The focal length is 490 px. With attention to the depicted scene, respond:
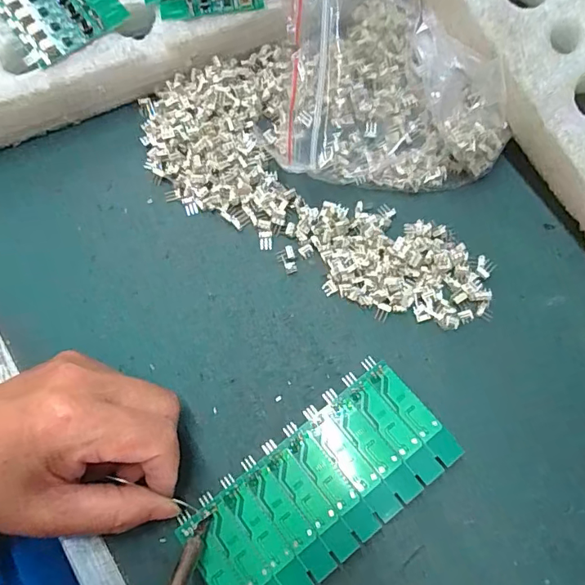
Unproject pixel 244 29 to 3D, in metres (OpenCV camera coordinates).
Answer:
(-0.029, -0.161, 0.312)

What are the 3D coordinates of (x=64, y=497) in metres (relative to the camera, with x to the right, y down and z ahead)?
(-0.098, 0.089, 0.207)

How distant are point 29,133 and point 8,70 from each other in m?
0.04

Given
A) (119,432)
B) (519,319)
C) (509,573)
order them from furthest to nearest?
(519,319)
(509,573)
(119,432)

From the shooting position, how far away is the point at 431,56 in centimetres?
29.5

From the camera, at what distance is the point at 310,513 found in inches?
9.29

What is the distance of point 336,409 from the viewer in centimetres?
25.6

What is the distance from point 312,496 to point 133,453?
0.09 m

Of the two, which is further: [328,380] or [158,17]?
[158,17]

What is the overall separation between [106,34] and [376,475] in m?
0.30

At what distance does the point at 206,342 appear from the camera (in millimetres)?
277

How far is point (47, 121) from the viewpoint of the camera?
12.42 inches

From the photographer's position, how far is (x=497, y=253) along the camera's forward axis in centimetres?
28.6

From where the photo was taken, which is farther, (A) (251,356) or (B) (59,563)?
(B) (59,563)

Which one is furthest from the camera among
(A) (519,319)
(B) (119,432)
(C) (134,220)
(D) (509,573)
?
(C) (134,220)

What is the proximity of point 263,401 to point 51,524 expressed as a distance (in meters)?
0.11

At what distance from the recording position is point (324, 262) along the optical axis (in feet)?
0.94

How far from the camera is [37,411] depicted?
0.20 metres

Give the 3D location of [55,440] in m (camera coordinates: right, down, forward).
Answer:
(-0.094, 0.060, 0.193)

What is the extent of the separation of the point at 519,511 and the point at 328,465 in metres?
0.10

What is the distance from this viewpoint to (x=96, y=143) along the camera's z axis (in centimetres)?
32.3

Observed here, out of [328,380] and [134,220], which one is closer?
[328,380]

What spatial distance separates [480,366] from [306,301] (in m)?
0.10
